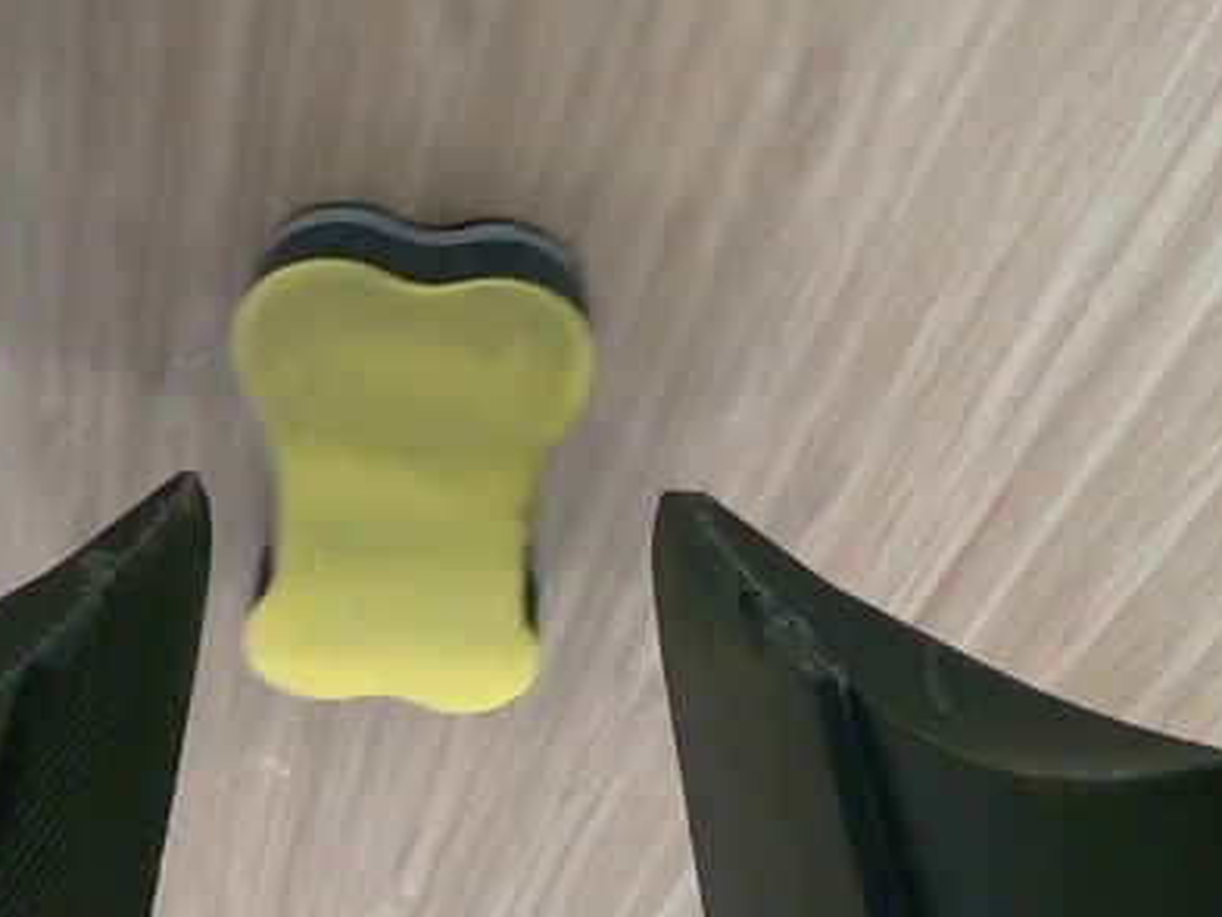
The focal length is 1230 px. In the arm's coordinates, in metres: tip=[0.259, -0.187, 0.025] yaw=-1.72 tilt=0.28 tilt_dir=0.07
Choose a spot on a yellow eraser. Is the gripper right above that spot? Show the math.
Yellow eraser: at (413, 360)
Where the gripper would land: (439, 502)
Offset right in the picture ≈ -0.002 m
Offset up in the picture ≈ 0.022 m
Picture right, in the arm's axes = (cos(yaw), sin(yaw)) = (cos(-1.72), sin(-1.72)) = (-0.149, -0.989)
Picture up, in the arm's axes = (-sin(yaw), cos(yaw)) = (0.989, -0.149)
Move = offset right × picture right + offset up × picture up = -0.002 × (-0.149, -0.989) + 0.022 × (0.989, -0.149) = (0.022, -0.001) m
Goal = tip + move = (0.259, -0.187) + (0.022, -0.001) = (0.281, -0.188) m
Distance to move = √(0.022² + (-0.001)²) = 0.022 m
Lined up (within 0.02 m)? 0.022 ≥ 0.02, so no
